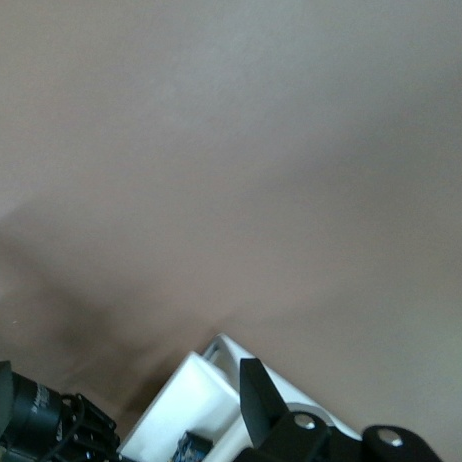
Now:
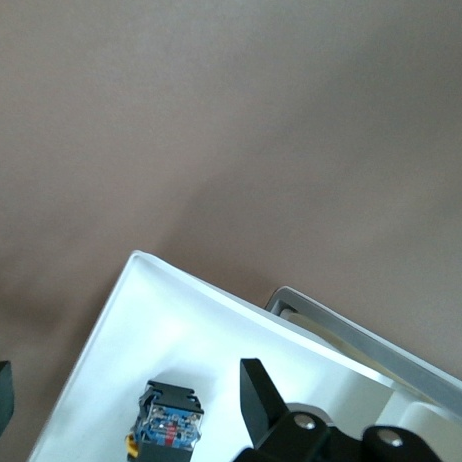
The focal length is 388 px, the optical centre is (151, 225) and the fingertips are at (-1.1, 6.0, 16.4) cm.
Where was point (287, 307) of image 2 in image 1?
[217, 348]
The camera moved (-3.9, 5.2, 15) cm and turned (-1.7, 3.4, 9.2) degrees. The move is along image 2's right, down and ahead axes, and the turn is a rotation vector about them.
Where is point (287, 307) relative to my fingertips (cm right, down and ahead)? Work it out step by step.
Same point in image 1: (217, 348)
Lens distortion: small
Corrected for the turn = (217, 348) rotated by (1.7, -3.4, -9.2) degrees = (211, 324)
Parallax in x = 211 - 287 = -76 px
Pixels from centre = 211 - 151 = 60 px
Depth = (focal length · move right - pixels from centre · move ahead) / parallax = (388 · (-3.9) - 60 · 15) / (-76) = (-1513.2 - 900) / (-76) = -2413.2 / (-76) = 31.8 cm
Right of the camera = (x - centre x) · depth / focal length = (287 - 151) · 31.8 / 388 = 11.1 cm
Down from the camera = (y - centre y) · depth / focal length = (307 - 225) · 31.8 / 388 = 6.7 cm
Offset = (right, down, depth) - fingertips = (11.1, 6.7, 31.8) - (-1.1, 6.0, 16.4) = (12.2, 0.7, 15.4) cm
Is that point where the fingertips would close? no
